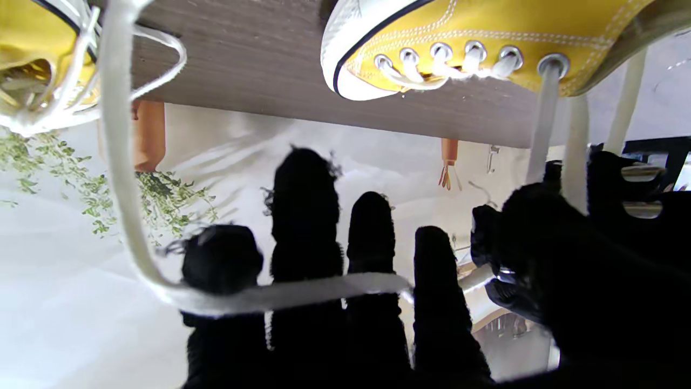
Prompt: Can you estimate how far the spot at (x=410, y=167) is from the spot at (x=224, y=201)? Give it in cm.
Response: around 39.8 cm

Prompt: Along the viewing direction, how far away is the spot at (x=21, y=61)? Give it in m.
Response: around 0.142 m

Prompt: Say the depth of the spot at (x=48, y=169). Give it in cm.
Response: around 37.6 cm

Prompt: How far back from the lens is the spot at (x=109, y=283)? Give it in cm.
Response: around 41.6 cm

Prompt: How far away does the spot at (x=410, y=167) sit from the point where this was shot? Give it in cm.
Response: around 66.4 cm

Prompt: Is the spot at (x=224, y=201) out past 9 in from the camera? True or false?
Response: true

